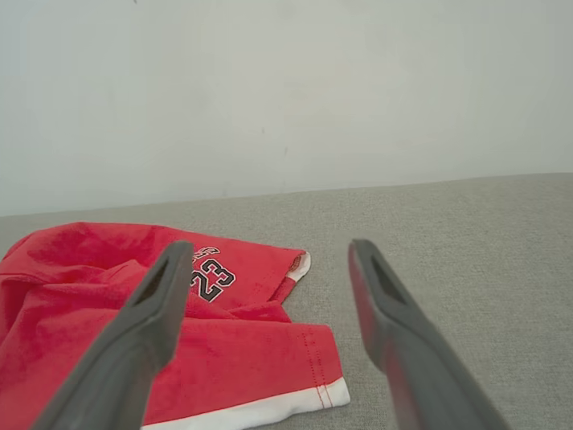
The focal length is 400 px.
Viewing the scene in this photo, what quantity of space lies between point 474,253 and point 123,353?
327 millimetres

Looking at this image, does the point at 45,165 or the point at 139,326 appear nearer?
the point at 139,326

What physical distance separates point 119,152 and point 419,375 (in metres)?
0.68

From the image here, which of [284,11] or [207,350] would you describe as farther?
[284,11]

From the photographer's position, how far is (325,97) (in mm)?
579

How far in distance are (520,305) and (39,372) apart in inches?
13.29

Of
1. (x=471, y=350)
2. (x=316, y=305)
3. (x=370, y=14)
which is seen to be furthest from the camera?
(x=370, y=14)

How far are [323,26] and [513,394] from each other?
47.8 centimetres

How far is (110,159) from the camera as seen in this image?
668 mm

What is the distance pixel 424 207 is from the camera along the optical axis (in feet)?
1.37

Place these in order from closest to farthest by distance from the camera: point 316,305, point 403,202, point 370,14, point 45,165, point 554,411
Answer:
point 554,411 → point 316,305 → point 403,202 → point 370,14 → point 45,165

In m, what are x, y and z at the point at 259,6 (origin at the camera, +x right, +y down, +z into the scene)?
(-0.037, -0.284, 0.526)

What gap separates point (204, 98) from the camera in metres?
0.60

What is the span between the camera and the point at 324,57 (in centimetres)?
55.1

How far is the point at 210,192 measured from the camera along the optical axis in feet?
2.24

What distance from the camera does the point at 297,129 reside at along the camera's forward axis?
60.9cm

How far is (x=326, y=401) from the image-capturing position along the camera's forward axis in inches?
9.20

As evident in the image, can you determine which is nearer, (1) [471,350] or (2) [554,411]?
(2) [554,411]

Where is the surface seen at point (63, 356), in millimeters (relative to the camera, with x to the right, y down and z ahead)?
(-151, 96, 263)

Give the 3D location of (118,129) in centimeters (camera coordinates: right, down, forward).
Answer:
(-27.6, -14.0, 63.9)

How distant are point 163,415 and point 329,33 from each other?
1.619 ft

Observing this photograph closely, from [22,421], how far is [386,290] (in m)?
0.25

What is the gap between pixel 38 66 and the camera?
599mm
